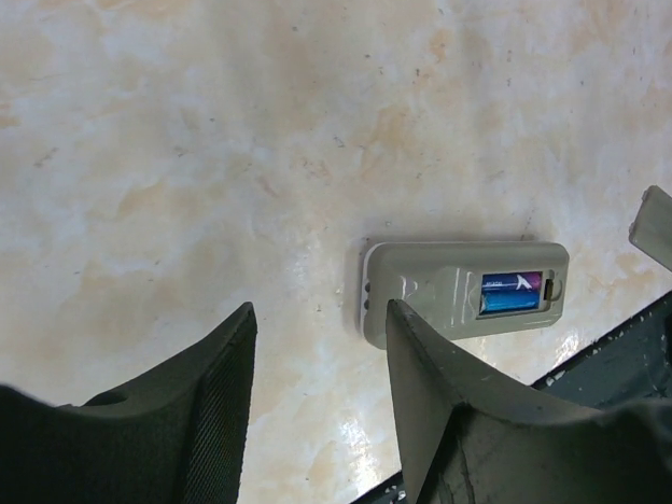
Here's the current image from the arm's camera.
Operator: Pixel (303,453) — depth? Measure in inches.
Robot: around 8.7 inches
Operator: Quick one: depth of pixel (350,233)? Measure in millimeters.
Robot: around 216 millimeters
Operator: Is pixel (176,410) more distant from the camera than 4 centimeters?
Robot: yes
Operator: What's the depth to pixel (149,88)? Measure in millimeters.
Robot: around 166 millimeters
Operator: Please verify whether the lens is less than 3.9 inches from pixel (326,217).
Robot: no
